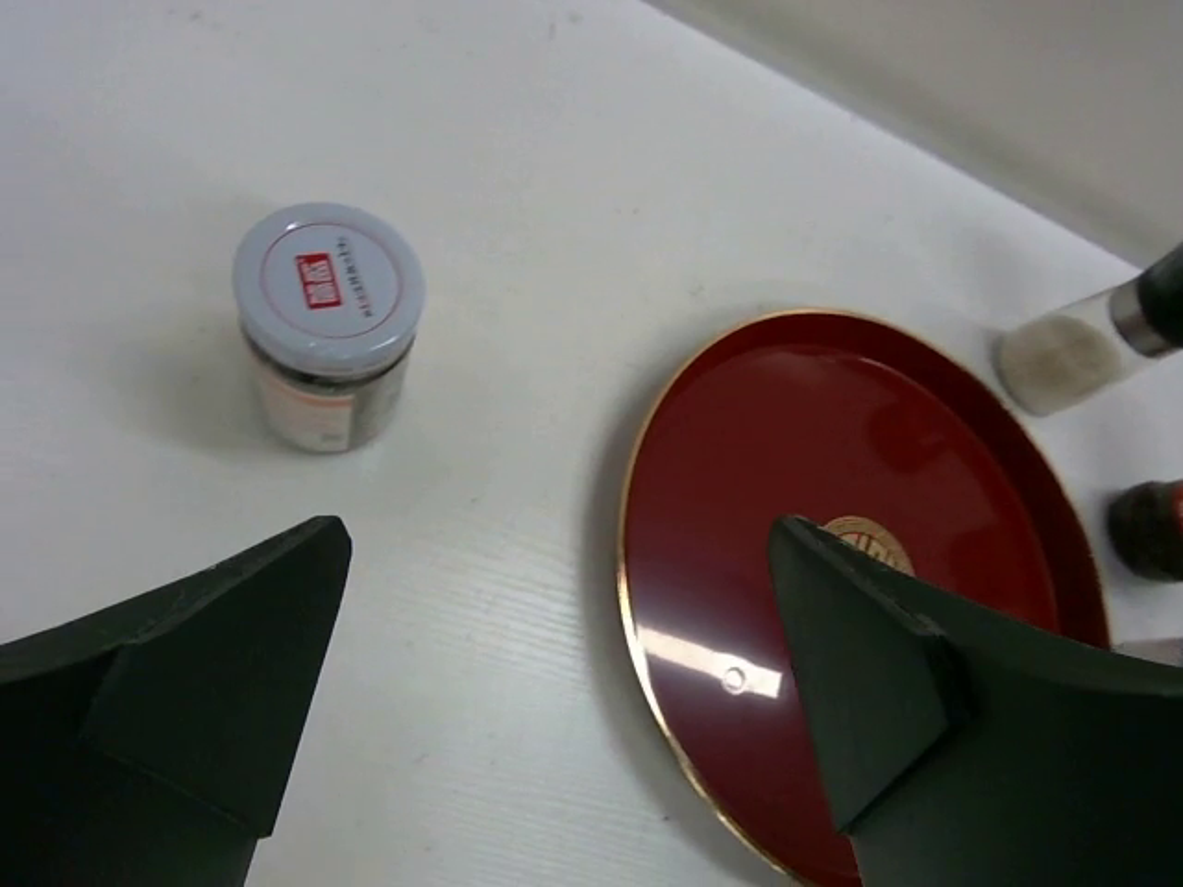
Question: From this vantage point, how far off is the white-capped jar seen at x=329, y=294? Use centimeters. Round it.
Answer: 24 cm

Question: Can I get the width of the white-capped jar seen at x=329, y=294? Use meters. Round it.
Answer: 0.06 m

